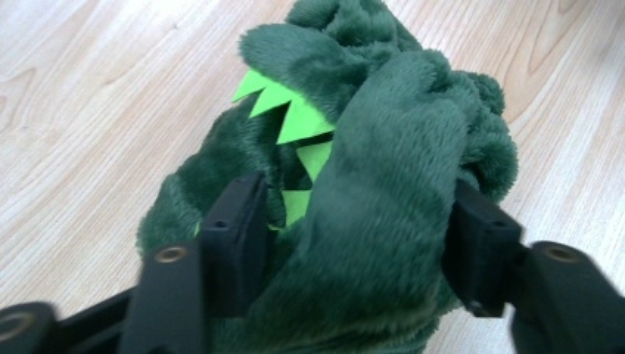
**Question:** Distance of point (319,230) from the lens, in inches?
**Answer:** Depth: 3.0 in.

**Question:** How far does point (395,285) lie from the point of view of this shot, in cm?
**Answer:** That's 7.1 cm.

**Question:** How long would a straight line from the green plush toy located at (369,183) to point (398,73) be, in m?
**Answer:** About 0.031 m.

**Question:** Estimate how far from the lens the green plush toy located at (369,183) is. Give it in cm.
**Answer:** Around 7.5 cm.

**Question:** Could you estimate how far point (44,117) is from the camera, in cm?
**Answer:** Somewhere near 19.9 cm.

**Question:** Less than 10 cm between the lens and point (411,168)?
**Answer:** yep

